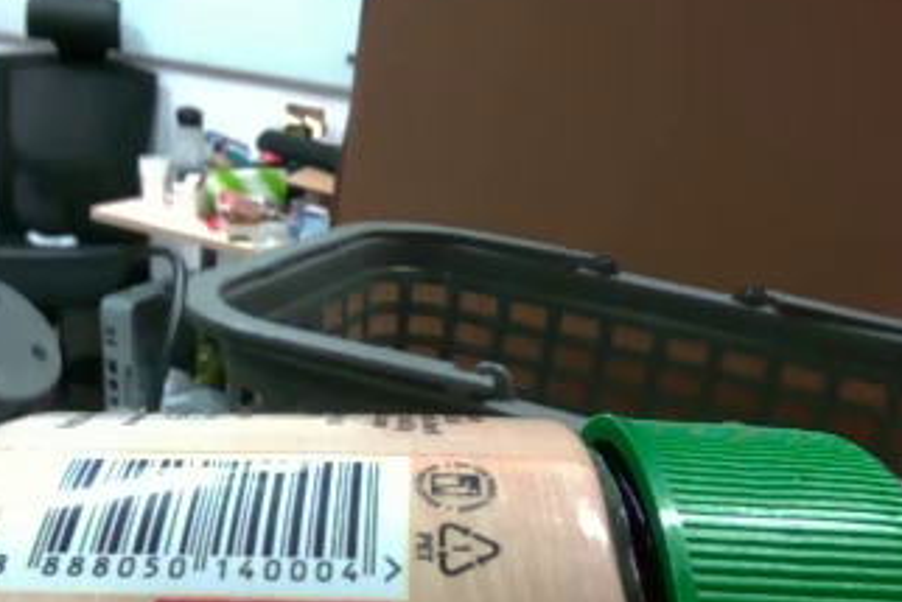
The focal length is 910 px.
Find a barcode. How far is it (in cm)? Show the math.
Pixel: (214, 525)
Edge pixels: (15, 525), (407, 525)
Apparent size = 407 - 15 = 392 px
Actual size: about 3.1 cm
Distance = focal length * actual size / apparent size = 910 * 3.1 / 392 = 7.2 cm
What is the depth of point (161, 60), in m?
2.375
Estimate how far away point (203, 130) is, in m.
2.372
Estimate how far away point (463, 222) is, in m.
0.832
